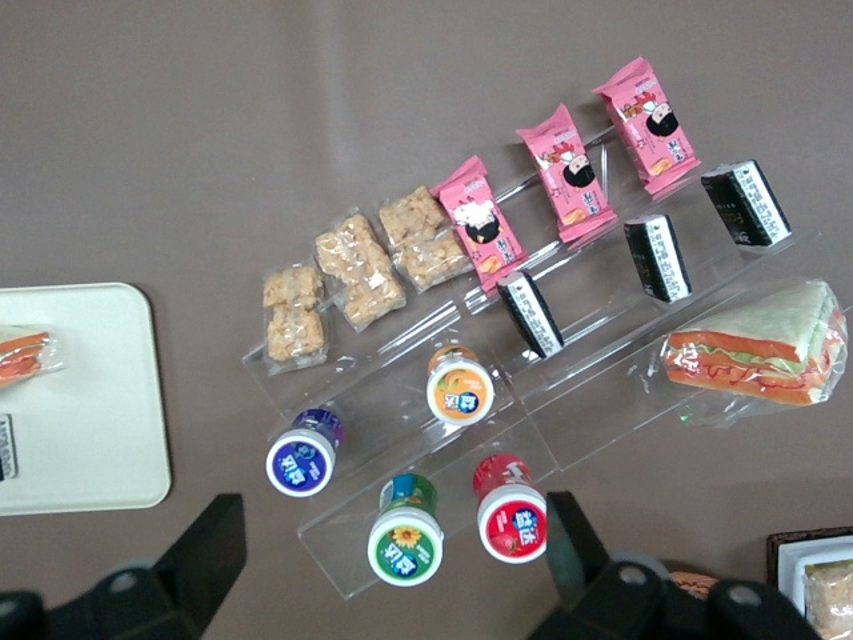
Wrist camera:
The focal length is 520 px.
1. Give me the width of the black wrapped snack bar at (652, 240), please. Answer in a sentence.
To fit around the black wrapped snack bar at (652, 240), the fingers should spread 38 millimetres.
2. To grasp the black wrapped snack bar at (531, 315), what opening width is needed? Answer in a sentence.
The estimated width of the black wrapped snack bar at (531, 315) is 31 millimetres.
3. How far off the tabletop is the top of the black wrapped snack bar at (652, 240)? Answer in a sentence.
Measured up from the tabletop, the highest point of the black wrapped snack bar at (652, 240) is at 141 millimetres.
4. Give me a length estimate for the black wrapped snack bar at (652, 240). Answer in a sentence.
At full length, the black wrapped snack bar at (652, 240) measures close to 78 millimetres.
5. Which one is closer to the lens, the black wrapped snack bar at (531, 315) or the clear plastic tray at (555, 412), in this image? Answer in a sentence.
In the comparison between the black wrapped snack bar at (531, 315) and the clear plastic tray at (555, 412), the closer to the camera is the black wrapped snack bar.
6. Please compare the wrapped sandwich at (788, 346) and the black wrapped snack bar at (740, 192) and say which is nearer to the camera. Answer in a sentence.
Of the black wrapped snack bar at (740, 192) and the wrapped sandwich at (788, 346), the one nearer the lens is the wrapped sandwich.
